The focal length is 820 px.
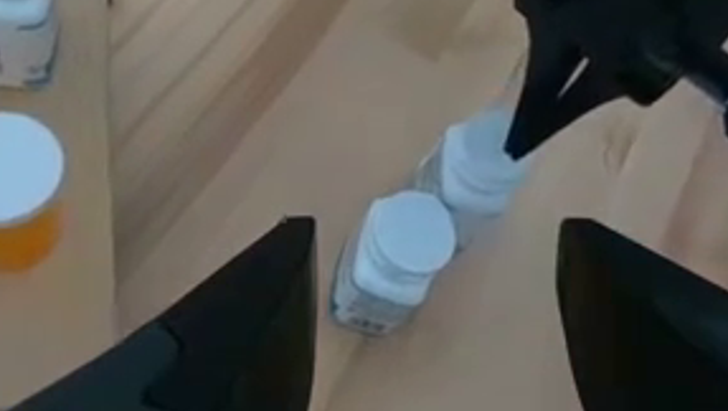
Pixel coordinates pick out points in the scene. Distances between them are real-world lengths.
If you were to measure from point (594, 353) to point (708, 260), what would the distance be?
0.466 meters

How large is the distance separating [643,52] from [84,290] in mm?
249

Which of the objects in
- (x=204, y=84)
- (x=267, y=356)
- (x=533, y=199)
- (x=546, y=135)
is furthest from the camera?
(x=533, y=199)

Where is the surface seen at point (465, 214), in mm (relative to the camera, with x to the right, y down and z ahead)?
(52, 4, 425)

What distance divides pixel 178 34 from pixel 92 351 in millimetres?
201

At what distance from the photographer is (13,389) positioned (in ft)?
1.115

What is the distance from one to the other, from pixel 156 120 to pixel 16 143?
0.143m

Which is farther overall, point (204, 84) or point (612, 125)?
point (612, 125)

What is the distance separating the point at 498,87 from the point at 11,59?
294 millimetres

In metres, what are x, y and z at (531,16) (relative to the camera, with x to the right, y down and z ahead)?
(0.070, -0.079, 0.335)

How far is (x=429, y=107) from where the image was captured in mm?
504

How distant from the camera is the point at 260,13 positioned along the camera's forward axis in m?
0.496

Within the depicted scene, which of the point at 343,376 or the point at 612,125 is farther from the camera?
the point at 612,125

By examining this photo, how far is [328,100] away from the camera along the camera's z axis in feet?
1.594

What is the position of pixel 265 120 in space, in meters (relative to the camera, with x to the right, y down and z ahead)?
(-0.057, -0.049, 0.469)

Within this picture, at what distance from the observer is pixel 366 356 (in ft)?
1.422

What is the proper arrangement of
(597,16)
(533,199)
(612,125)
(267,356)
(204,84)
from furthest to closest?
(612,125) → (533,199) → (204,84) → (597,16) → (267,356)

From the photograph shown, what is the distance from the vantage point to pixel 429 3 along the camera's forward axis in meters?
0.538

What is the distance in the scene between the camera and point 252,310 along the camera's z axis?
78 millimetres

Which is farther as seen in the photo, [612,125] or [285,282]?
[612,125]

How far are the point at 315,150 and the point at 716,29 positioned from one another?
247mm

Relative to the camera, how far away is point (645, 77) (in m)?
0.296

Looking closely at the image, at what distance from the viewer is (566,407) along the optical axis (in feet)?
1.491
